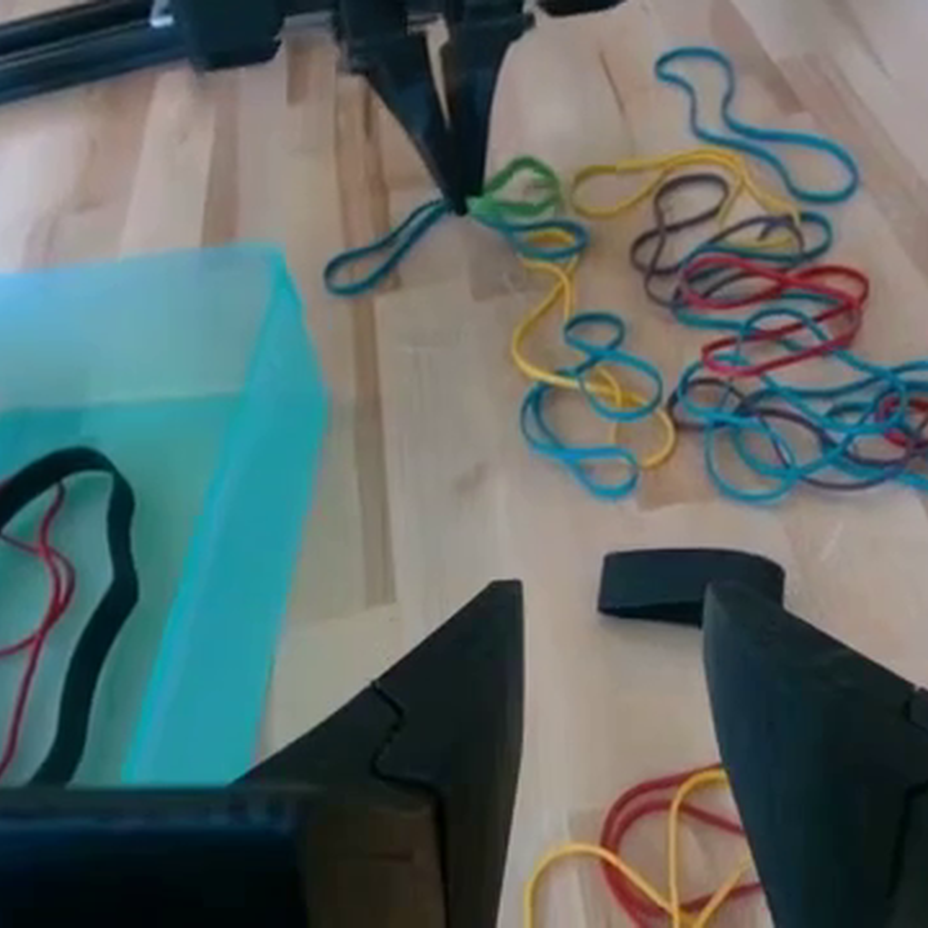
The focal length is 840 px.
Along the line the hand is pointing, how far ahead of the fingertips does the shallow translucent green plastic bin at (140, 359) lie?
Roughly 241 millimeters ahead of the tips.
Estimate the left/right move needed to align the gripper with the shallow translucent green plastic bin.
Should be 176 millimeters left.
